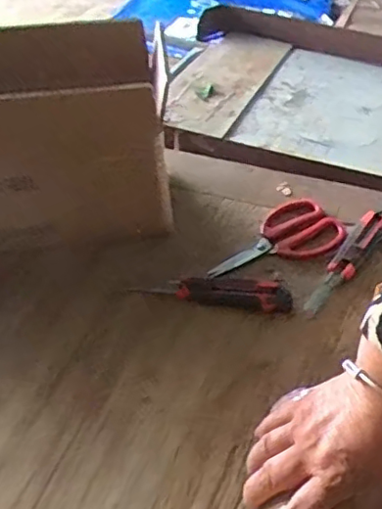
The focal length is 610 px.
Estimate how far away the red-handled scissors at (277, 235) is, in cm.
79.2
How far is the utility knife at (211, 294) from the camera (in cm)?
72.7
